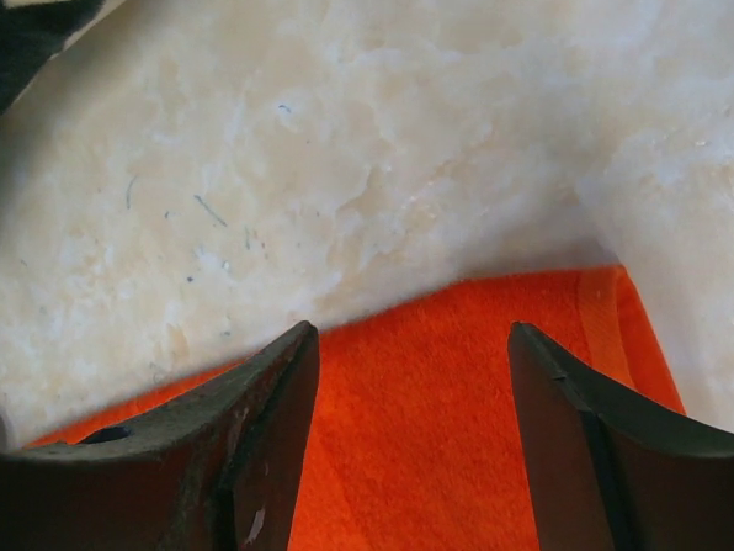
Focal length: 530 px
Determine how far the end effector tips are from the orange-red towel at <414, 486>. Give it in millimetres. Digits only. 118
